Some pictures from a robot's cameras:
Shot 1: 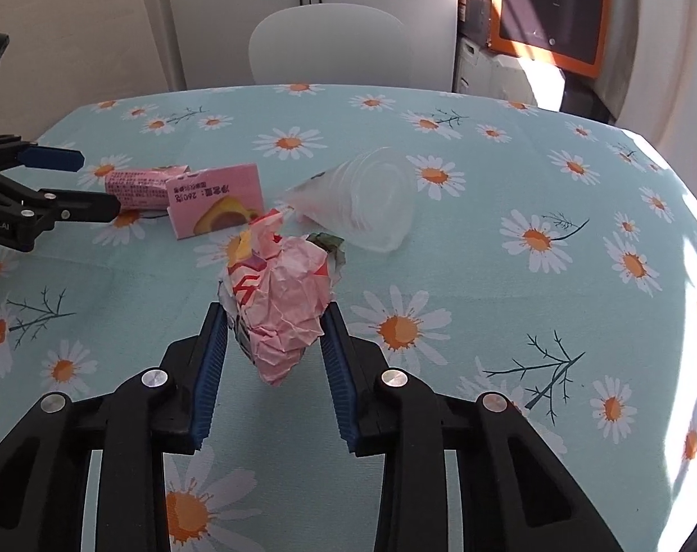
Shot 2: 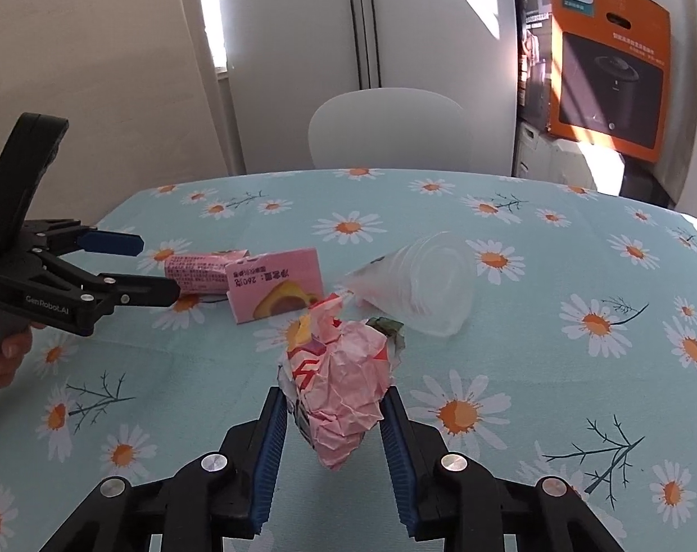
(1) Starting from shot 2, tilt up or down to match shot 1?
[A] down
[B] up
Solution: A
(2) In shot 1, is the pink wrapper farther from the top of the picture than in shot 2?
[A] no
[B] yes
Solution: A
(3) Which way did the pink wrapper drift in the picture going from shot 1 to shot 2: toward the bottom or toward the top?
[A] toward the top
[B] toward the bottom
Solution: B
